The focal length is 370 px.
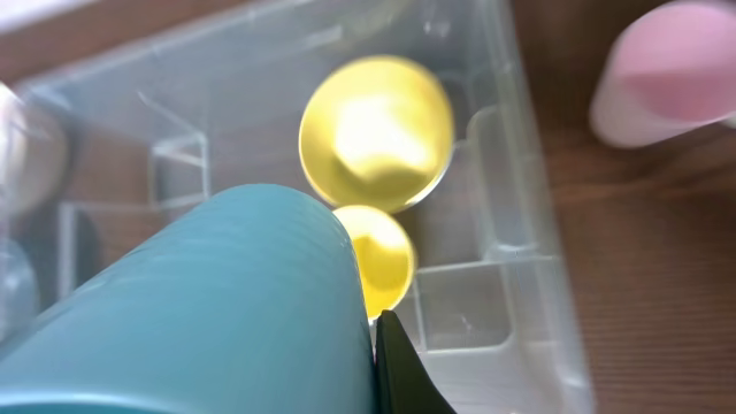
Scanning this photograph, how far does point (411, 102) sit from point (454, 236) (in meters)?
0.117

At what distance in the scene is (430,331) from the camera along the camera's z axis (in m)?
0.314

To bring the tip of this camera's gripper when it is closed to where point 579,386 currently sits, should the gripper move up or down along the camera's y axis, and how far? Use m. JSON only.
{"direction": "down", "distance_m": 0.046}

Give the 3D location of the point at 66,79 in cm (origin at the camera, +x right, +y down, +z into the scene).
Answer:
(-23.4, -9.8, 28.9)

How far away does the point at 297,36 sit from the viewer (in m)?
0.268

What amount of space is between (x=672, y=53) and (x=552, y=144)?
0.100 metres

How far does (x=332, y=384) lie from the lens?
0.063 meters

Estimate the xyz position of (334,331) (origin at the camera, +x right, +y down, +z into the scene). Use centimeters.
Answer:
(-0.6, 2.6, 7.7)

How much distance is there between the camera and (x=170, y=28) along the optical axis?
44.0cm

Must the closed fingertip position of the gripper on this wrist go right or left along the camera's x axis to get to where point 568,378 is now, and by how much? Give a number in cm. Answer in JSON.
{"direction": "right", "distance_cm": 9.2}

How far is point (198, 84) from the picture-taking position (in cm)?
30.7

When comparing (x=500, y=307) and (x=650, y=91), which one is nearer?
(x=650, y=91)

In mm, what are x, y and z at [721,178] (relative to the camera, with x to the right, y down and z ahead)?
(263, -20, 272)

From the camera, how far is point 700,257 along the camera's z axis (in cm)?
26.9

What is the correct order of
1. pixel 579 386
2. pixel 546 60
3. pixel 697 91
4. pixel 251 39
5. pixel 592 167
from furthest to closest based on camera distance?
pixel 546 60 → pixel 592 167 → pixel 251 39 → pixel 697 91 → pixel 579 386

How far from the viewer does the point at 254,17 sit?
249mm

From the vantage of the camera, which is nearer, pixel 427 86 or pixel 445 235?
pixel 427 86

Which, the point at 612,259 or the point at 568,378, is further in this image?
the point at 612,259

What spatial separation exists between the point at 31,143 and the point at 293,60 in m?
0.370

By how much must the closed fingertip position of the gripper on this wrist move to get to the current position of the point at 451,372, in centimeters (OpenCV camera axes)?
(7.1, 10.2, 21.0)

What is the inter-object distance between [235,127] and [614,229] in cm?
35.9

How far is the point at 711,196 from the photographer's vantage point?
0.893ft

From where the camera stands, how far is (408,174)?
319 mm

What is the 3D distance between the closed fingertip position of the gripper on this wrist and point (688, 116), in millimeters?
236

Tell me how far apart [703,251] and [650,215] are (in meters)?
0.041

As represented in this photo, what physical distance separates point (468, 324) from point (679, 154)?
208 millimetres

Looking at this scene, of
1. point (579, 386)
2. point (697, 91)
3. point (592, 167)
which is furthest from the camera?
point (592, 167)
